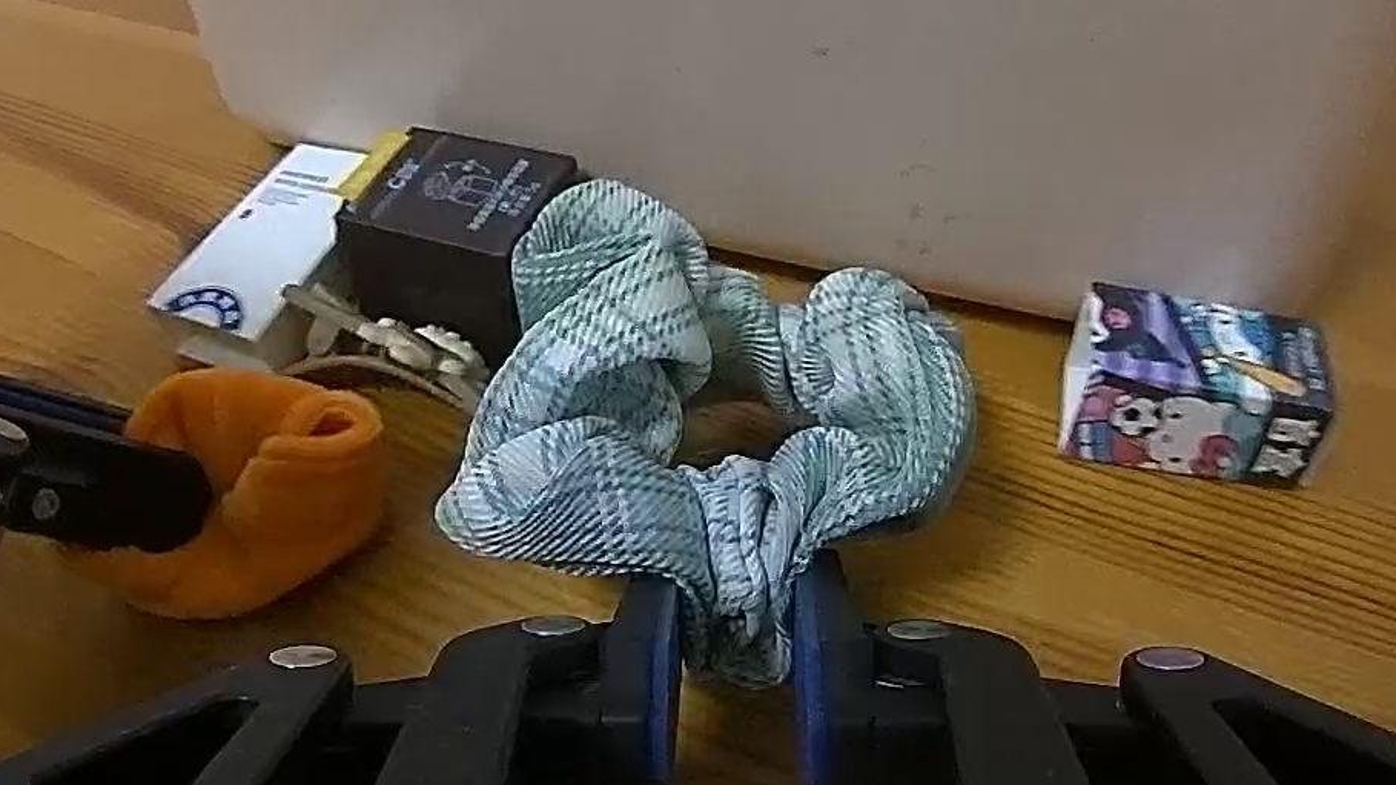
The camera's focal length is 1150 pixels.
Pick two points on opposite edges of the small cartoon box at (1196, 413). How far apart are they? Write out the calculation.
Physical size ≈ 3.3 cm
Edge pixels: (1187, 477), (1213, 303)
Size in the image = √((1213 - 1187)² + (477 - 303)²) = 176 px
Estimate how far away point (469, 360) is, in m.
0.212
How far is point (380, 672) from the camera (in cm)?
17.3
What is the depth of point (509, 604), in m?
0.183
